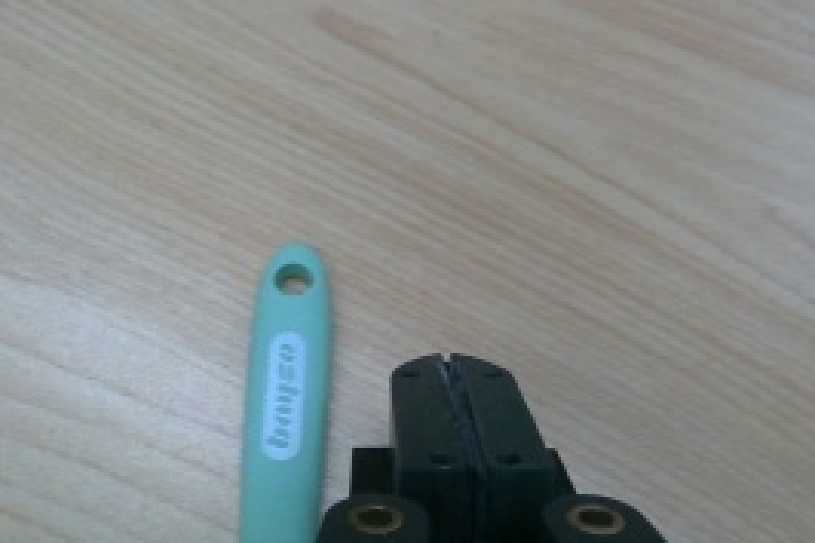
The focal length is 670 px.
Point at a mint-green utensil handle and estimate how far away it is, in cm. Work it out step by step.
Position in the image: (286, 418)
Edge pixels: (242, 430), (321, 435)
Size in the image = sqrt((321 - 242)**2 + (435 - 430)**2) = 79 px
Actual size ~ 1.5 cm
Depth = focal length * actual size / size in the image = 670 * 1.5 / 79 = 12.7 cm
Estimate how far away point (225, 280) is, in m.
0.138
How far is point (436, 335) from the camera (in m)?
0.137
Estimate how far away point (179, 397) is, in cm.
12.9
